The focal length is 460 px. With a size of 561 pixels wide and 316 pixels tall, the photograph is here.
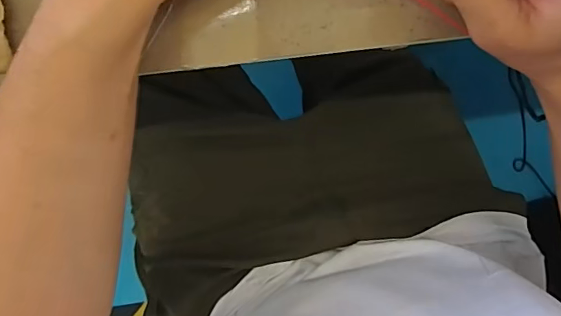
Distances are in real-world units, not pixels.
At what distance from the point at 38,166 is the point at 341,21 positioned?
17.9 centimetres

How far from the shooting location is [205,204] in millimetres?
451

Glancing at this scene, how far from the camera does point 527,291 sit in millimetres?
303

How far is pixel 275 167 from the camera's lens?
17.46 inches

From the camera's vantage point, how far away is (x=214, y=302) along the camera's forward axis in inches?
17.72

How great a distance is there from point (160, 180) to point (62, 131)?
25.7cm

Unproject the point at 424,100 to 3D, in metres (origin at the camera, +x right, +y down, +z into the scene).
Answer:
(0.158, -0.064, 0.487)

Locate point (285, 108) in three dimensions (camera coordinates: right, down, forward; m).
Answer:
(0.007, -0.065, 0.587)

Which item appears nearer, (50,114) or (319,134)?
(50,114)

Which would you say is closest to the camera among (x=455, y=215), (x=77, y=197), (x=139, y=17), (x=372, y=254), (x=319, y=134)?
(x=139, y=17)

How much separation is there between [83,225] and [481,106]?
57.2cm

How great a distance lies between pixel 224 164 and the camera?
17.45 inches

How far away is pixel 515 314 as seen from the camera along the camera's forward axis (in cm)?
28.2

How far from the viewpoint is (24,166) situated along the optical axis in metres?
0.23

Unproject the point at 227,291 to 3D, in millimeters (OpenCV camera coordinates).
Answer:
(-47, 121, 445)

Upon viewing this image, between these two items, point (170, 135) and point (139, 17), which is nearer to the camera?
point (139, 17)

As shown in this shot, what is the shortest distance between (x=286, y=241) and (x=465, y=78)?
406 millimetres

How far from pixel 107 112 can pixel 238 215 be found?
0.707 feet

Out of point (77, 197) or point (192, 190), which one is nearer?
point (77, 197)

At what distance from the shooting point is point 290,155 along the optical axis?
45.1 cm

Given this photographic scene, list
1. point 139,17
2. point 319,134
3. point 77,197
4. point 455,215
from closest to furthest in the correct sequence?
1. point 139,17
2. point 77,197
3. point 455,215
4. point 319,134

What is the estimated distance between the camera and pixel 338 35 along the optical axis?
0.893 ft

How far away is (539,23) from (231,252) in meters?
0.33
